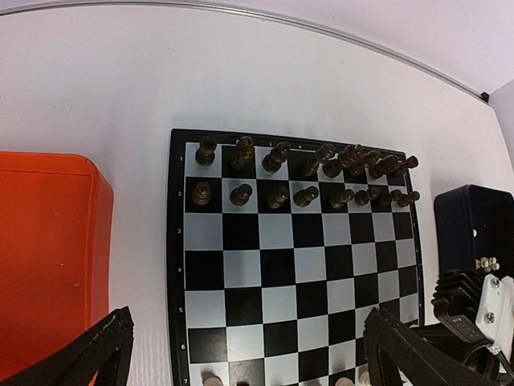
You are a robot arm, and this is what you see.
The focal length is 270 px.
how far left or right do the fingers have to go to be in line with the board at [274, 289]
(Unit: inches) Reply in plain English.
I need to move sideways to line up with the board at [274, 289], and the move is 0.8 in to the right.
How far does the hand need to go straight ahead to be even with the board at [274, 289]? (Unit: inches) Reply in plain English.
The fingertips would come level with the board at [274, 289] after a forward move of 4.1 in.
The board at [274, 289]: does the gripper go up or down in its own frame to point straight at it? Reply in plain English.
In the gripper frame, pointing straight at the board at [274, 289] requires the gripper to move down.
